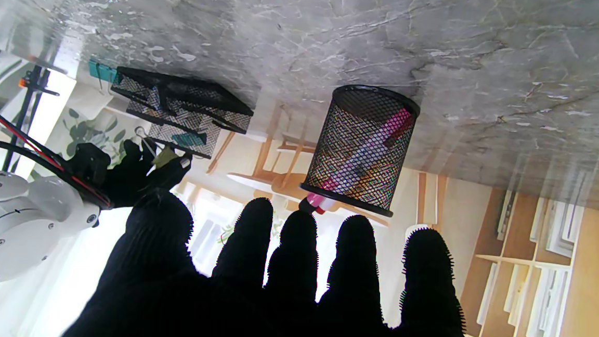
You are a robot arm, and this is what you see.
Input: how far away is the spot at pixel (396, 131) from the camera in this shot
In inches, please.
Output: Depth: 9.9 inches.
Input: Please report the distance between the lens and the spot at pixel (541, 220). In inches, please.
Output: I'd estimate 16.4 inches.
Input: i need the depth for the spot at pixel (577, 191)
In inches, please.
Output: 13.6 inches, roughly.
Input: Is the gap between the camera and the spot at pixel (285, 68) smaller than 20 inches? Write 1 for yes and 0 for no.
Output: 1
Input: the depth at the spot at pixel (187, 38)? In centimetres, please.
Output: It's 25.7 centimetres away.
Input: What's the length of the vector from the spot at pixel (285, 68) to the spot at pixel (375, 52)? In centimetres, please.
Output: Around 9.3 centimetres, point to point.
